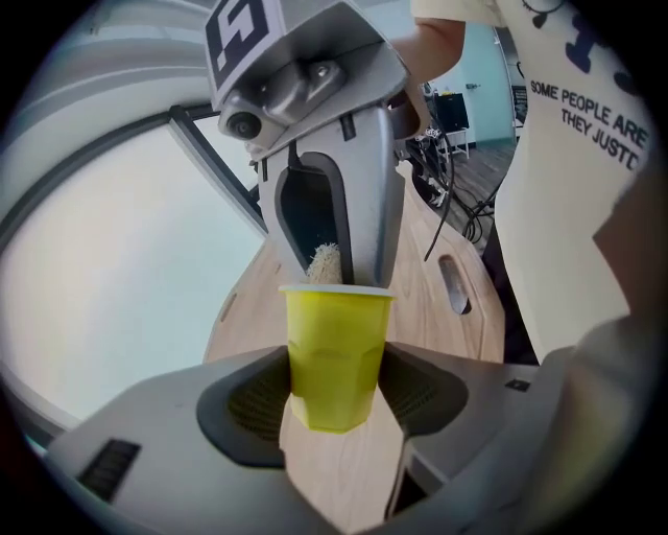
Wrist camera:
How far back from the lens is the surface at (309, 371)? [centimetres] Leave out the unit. 8.2
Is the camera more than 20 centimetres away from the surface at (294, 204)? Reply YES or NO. NO
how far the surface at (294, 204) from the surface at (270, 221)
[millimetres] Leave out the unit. 22
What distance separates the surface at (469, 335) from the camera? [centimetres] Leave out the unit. 16.6
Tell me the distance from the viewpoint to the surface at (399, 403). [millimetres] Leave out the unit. 79
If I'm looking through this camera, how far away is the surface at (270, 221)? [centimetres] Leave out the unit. 10.5
